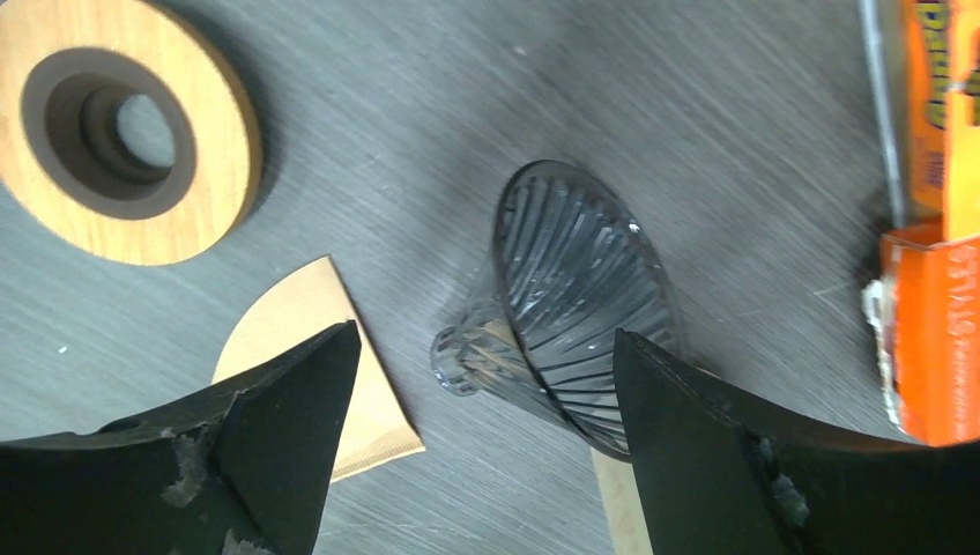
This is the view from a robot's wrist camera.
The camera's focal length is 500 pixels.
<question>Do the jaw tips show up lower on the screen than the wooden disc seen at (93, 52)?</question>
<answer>Yes.</answer>
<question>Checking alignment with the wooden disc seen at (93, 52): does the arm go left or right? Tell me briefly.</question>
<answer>I'm going with left.</answer>
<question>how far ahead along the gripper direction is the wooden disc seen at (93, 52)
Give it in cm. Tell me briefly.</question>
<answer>Approx. 8.6 cm.</answer>
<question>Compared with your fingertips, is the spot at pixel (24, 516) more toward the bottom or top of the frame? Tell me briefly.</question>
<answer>The spot at pixel (24, 516) is nearer the bottom of the frame than the fingertips.</answer>
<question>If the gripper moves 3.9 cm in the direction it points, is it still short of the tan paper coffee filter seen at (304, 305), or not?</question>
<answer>Yes</answer>
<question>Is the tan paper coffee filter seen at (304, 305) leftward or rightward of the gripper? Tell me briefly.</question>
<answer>Left.</answer>
